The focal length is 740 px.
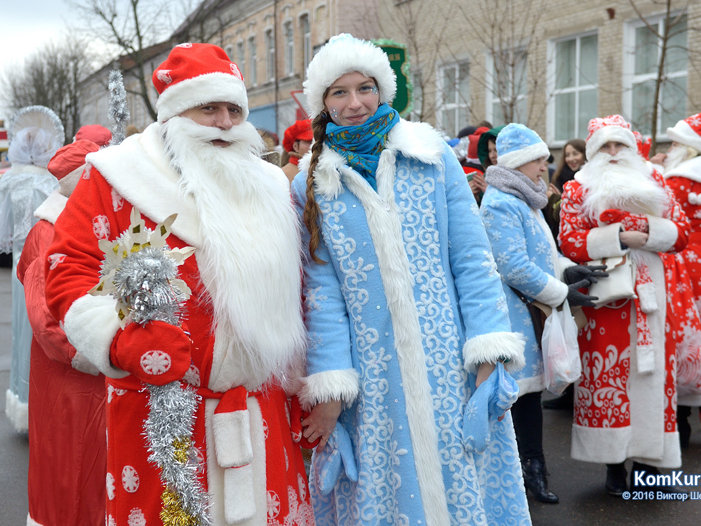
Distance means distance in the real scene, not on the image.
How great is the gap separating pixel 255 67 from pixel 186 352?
102 ft

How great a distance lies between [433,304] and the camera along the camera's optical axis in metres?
2.68

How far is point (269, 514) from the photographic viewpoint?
2.38 metres

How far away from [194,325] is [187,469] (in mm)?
441

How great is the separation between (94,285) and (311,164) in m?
0.93

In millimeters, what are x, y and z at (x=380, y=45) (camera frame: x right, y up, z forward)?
(237, 1739, 5963)

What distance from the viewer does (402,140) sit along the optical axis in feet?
9.11

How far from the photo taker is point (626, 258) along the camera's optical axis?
443 cm

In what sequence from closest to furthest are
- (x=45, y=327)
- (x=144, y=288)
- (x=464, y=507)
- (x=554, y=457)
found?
(x=144, y=288) → (x=464, y=507) → (x=45, y=327) → (x=554, y=457)

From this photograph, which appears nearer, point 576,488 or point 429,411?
point 429,411

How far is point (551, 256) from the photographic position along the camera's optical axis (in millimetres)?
4295

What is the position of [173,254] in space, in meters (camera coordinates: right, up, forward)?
(-0.51, 0.03, 2.15)

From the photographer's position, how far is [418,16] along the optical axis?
17924 millimetres

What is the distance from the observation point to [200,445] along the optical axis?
2352 millimetres

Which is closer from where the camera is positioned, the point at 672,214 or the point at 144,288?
the point at 144,288

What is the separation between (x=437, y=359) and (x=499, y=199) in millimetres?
1694

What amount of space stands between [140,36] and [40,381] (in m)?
21.4

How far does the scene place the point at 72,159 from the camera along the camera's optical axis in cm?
373

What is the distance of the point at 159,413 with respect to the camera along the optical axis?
7.21 feet

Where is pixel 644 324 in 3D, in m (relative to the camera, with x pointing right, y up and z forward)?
(1.71, -0.36, 4.32)

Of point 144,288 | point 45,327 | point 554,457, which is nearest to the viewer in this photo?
point 144,288

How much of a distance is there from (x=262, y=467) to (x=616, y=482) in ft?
9.56

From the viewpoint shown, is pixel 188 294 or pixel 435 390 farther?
pixel 435 390
